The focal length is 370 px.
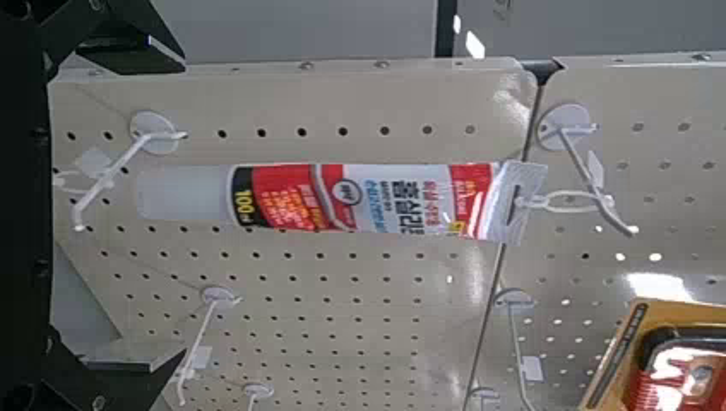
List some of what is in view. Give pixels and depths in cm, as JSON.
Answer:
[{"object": "red glue tube", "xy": [368, 197], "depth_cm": 18.2}]

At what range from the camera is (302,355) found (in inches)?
16.49

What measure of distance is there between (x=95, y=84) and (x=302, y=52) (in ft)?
0.463

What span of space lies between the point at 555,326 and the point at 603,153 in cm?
19.3

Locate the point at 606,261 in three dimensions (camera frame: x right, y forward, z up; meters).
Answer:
(0.206, 0.315, -0.044)

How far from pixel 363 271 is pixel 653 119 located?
0.242 m

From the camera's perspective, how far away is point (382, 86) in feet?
0.788

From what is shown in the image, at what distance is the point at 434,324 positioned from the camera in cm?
37.6

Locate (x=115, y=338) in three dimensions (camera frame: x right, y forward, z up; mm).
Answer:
(-315, 465, -162)

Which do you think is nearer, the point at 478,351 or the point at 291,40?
the point at 291,40

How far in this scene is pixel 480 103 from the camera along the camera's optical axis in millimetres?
243

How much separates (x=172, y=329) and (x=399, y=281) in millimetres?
259

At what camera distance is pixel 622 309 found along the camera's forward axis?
0.349 meters

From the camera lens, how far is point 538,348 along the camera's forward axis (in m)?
0.392

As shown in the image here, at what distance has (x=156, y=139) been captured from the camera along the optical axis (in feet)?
0.874

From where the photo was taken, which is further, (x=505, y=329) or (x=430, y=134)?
(x=505, y=329)

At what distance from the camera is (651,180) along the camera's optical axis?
0.881ft

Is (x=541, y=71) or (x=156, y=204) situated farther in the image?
(x=541, y=71)
